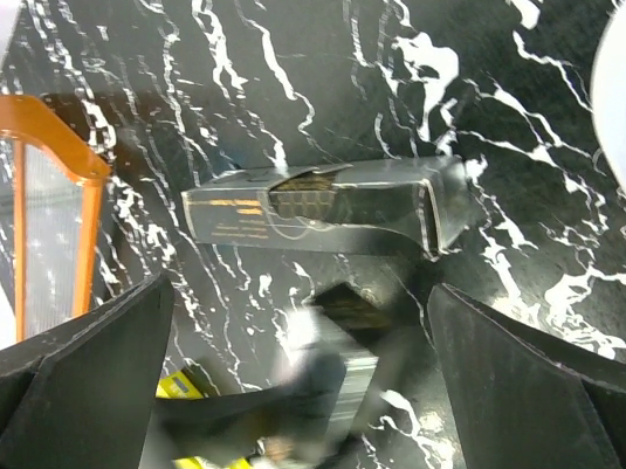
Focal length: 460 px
lateral correction for the dark carton @ (321, 215): Right 1.3 centimeters
the dark carton @ (321, 215) approach depth from the gripper tips: 9.1 centimeters
